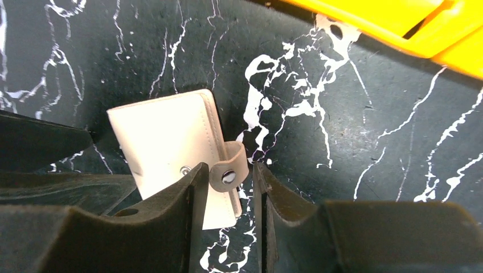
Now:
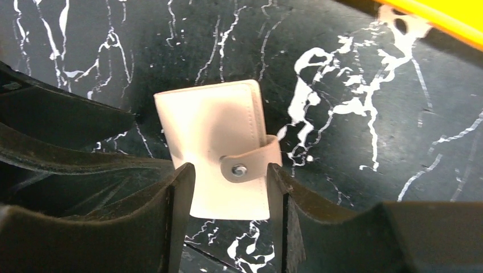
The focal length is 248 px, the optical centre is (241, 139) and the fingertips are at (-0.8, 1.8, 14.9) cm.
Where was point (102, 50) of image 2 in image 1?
[48, 68]
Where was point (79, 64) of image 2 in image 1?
[23, 84]
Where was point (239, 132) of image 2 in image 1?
[197, 142]
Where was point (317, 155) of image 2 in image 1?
[275, 158]
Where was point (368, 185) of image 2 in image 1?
[325, 182]
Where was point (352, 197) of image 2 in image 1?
[313, 195]
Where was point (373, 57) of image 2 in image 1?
[317, 61]
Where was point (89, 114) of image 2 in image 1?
[40, 135]
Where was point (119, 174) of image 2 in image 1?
[75, 194]
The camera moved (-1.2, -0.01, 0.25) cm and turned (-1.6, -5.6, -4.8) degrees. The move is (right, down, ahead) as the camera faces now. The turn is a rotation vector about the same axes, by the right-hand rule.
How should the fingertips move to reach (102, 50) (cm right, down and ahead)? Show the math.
Same point in image 1: (48, 68)
Lens distortion: small
With the camera's turn undone = (48, 68) rotated by (1.6, 5.6, 4.8) degrees = (89, 51)
Disparity in x = 89 - 102 = -13 px
Pixels from centre = 89 - 241 = -152 px
Depth = (focal length * move right - pixels from centre * move ahead) / disparity = (248 * (-1.2) - (-152) * 0.25) / (-13) = (-297.6 - (-38)) / (-13) = -259.6 / (-13) = 20.0 cm
Right of the camera: about -11.4 cm
Down from the camera: about -7.3 cm
Offset = (right, down, depth) - fingertips = (-11.4, -7.3, 20.0) - (-0.8, 1.8, 14.9) = (-10.6, -9.1, 5.1) cm
If I closed now, would that point be between the fingertips? no
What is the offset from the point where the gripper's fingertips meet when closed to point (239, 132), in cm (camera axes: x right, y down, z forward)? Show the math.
Same point in image 1: (197, 142)
Lens distortion: small
With the camera's turn undone = (197, 142) rotated by (1.6, 5.6, 4.8) degrees = (222, 132)
Disparity in x = 222 - 239 = -17 px
Pixels from centre = 222 - 241 = -19 px
Depth = (focal length * move right - pixels from centre * move ahead) / disparity = (248 * (-1.2) - (-19) * 0.25) / (-17) = (-297.6 - (-4.75)) / (-17) = -292.85 / (-17) = 17.2 cm
Right of the camera = (x - centre x) * depth / focal length = (239 - 241) * 17.2 / 248 = -0.1 cm
Down from the camera = (y - centre y) * depth / focal length = (132 - 139) * 17.2 / 248 = -0.5 cm
Offset = (right, down, depth) - fingertips = (-0.1, -0.5, 17.2) - (-0.8, 1.8, 14.9) = (0.7, -2.3, 2.3) cm
If I closed now, would that point be between the fingertips? no
